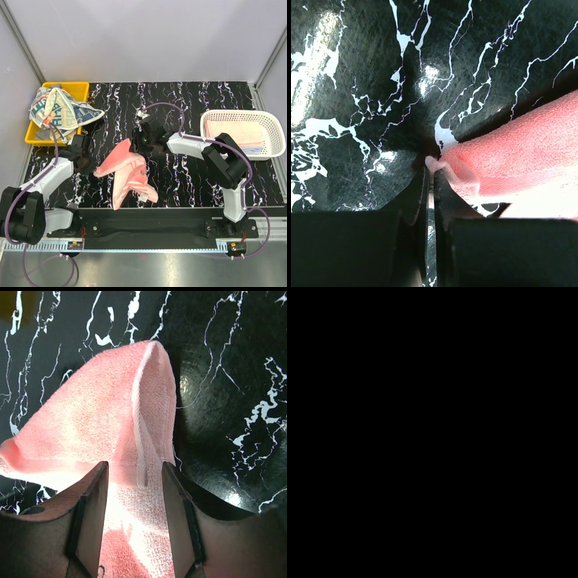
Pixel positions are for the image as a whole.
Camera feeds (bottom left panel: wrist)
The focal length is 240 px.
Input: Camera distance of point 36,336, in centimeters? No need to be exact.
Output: 22 cm.
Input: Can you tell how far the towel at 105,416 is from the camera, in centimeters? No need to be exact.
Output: 18 cm.
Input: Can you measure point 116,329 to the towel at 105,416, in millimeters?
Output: 69 mm.
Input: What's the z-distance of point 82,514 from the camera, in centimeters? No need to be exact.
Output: 8 cm.
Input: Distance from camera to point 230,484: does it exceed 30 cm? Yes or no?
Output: No.
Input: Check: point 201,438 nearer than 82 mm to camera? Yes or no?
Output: No.
